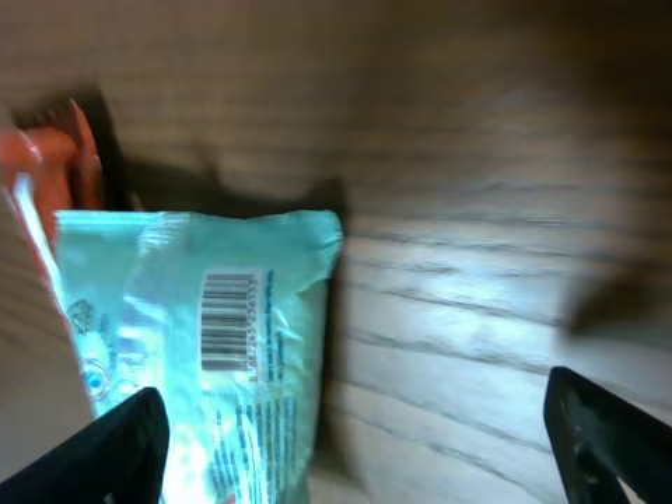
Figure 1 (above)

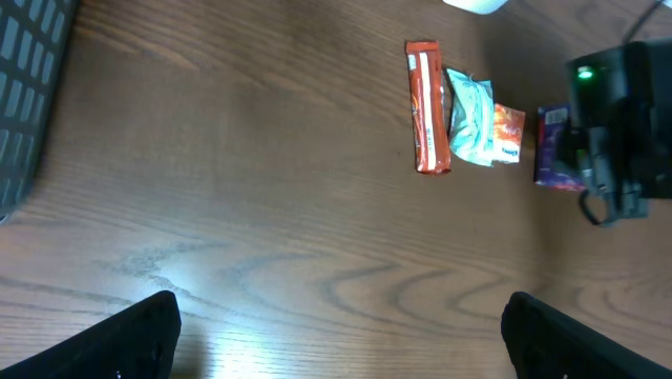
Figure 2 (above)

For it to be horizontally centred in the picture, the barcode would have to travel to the left.
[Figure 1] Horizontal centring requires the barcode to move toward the right.
